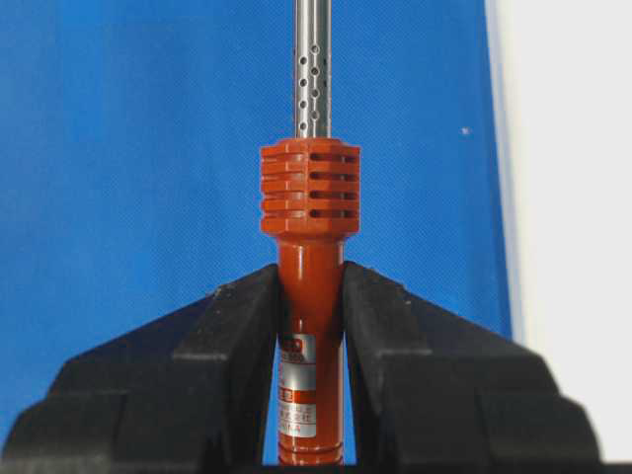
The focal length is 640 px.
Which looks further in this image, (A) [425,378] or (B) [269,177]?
(B) [269,177]

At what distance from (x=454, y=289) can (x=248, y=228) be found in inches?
3.63

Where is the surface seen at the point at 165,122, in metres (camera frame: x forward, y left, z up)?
(0.273, 0.062, 0.052)

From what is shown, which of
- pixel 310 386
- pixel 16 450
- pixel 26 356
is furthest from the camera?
pixel 26 356

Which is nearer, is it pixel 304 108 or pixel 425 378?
pixel 425 378

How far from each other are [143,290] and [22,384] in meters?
0.07

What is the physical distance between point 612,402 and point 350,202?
7.46 inches

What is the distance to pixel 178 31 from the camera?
0.898ft

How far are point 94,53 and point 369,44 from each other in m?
0.12

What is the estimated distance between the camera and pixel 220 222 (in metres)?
0.27

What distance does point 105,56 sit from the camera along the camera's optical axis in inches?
10.73

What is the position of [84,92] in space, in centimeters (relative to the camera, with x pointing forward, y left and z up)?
(27.2, 9.7, 6.5)

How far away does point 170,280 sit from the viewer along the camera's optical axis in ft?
0.89

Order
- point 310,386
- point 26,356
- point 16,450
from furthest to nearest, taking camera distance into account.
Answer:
point 26,356 > point 310,386 > point 16,450

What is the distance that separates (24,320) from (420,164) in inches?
7.12

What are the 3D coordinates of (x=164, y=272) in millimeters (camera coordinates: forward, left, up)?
(272, 62, -11)

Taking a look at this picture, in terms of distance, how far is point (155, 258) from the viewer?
0.891ft

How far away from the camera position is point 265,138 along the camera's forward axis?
0.898 feet

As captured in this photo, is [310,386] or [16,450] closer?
[16,450]

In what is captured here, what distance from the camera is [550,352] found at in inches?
10.89

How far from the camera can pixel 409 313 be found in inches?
4.14

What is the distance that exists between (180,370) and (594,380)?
24.6 cm

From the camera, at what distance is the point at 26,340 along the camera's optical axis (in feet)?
0.89
